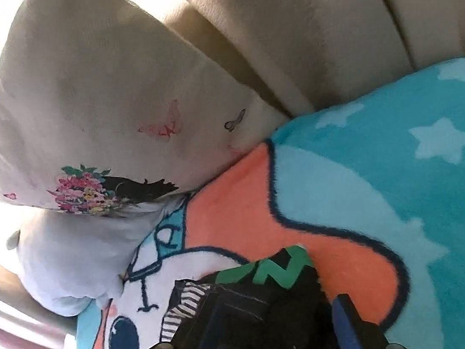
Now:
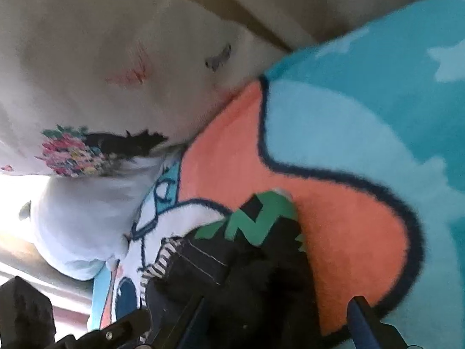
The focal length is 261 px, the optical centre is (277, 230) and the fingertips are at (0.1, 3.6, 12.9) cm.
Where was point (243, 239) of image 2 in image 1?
[274, 284]
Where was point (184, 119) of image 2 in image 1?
[196, 173]
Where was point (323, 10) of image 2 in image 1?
[319, 79]
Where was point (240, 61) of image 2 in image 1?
[251, 125]
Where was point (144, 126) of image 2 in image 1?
[162, 176]
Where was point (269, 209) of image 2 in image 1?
[296, 260]
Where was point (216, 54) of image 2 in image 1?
[235, 118]
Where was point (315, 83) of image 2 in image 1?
[317, 152]
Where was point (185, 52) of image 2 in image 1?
[211, 113]
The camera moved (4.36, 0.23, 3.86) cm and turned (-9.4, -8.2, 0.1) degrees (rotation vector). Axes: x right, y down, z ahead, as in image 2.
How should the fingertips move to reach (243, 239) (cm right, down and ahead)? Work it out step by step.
Match in image 1: (274, 284)
Lens distortion: small
Corrected for the turn = (274, 284) rotated by (9.4, 8.2, -0.1) degrees = (311, 241)
Parallax in x = 311 − 243 = 68 px
Pixels from centre = 311 − 277 = 34 px
Depth = (focal length × move right − pixels from centre × move ahead) / parallax = (261 × 4.36 − 34 × 3.86) / 68 = (1137.96 − 131.24) / 68 = 1006.72 / 68 = 14.8 cm
Right of the camera = (x − centre x) × depth / focal length = (243 − 277) × 14.8 / 261 = -1.9 cm
Down from the camera = (y − centre y) × depth / focal length = (239 − 230) × 14.8 / 261 = 0.5 cm
From the fingertips = (right, down, depth) − fingertips = (-1.9, 0.5, 14.8) − (0.1, 3.6, 12.9) = (-2.0, -3.1, 1.9) cm
Between the fingers? no
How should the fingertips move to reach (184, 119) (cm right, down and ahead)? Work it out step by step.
Match in image 1: (196, 173)
Lens distortion: too large to triangulate
Depth by eye ≈ 23.5 cm
Right of the camera ≈ -9.4 cm
Down from the camera ≈ -11.2 cm
From the fingertips = (right, down, depth) − fingertips = (-9.4, -11.2, 23.5) − (0.1, 3.6, 12.9) = (-9.5, -14.8, 10.6) cm
Between the fingers? no
